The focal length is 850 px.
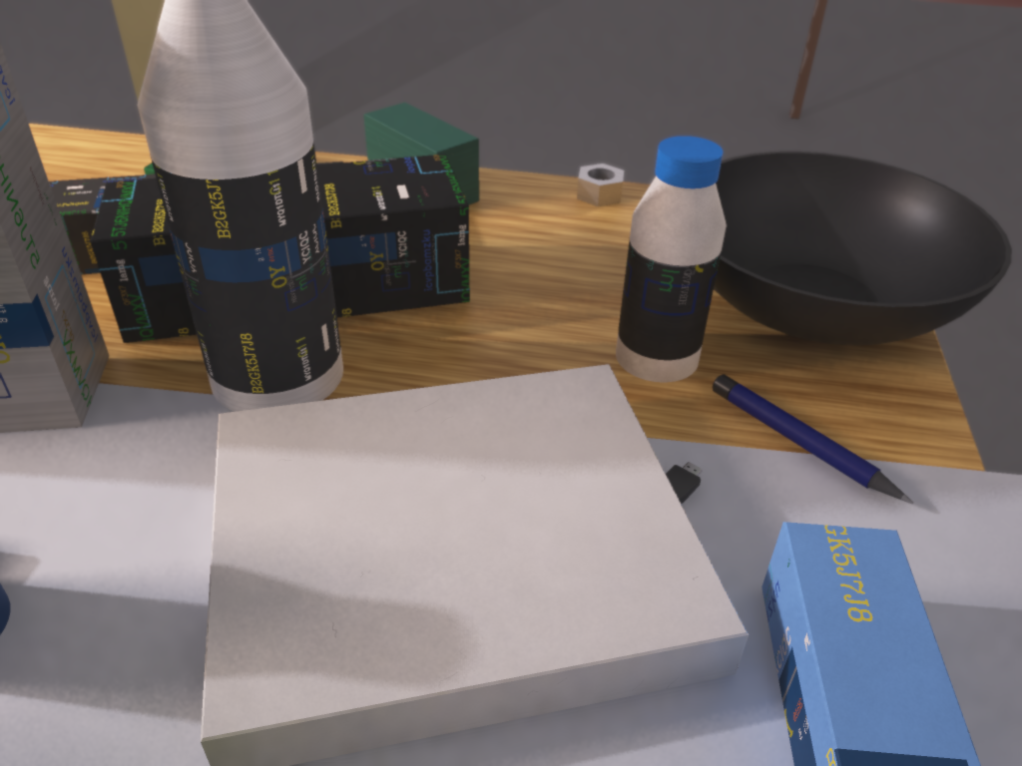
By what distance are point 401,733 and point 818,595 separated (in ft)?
0.503

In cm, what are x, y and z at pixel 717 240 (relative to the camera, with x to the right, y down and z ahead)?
(10.0, -6.9, 41.1)

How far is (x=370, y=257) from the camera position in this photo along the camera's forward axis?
18.83 inches

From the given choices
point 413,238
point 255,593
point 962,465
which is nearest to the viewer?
point 255,593

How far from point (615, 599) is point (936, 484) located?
0.188 meters

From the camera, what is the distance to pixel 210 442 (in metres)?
0.414

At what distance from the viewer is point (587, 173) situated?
0.618 m

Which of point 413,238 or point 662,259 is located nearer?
point 662,259

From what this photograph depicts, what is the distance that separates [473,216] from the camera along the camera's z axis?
598 millimetres

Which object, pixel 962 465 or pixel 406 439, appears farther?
pixel 962 465

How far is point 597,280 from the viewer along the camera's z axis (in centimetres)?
53.6

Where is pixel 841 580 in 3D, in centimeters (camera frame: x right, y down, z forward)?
(11.8, 7.1, 30.4)

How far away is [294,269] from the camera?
387 millimetres

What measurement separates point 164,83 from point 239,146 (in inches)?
1.42

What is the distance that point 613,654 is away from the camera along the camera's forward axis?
29.6 cm

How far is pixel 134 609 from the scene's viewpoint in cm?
33.8

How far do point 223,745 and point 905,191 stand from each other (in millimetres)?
496

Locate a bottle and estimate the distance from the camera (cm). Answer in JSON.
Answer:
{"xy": [672, 262], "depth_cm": 41.2}

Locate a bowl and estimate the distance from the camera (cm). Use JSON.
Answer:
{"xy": [851, 247], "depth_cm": 55.3}
